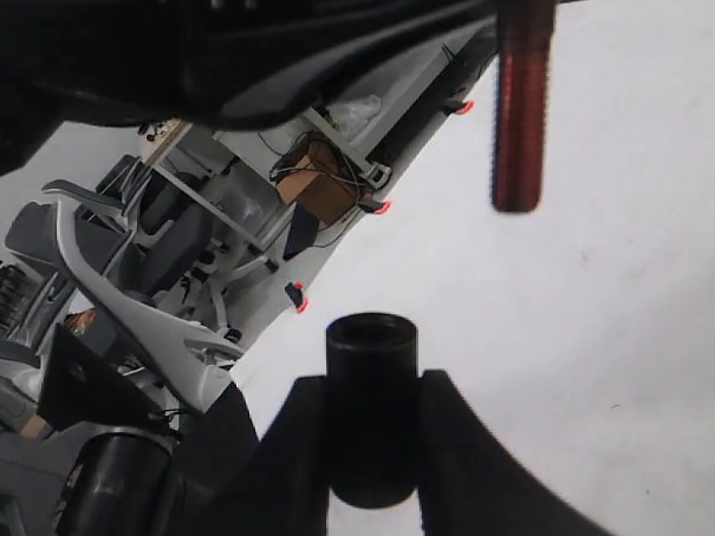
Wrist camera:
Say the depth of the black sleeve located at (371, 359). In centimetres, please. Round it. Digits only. 10
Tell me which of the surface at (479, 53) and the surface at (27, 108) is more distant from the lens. surface at (479, 53)
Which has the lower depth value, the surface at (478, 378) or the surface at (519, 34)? surface at (519, 34)
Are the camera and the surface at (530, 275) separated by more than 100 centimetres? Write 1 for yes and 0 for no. 0
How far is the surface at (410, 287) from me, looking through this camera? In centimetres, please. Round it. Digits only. 53
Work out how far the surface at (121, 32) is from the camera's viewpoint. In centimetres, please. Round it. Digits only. 13
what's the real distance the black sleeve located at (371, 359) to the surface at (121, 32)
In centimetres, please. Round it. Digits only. 9
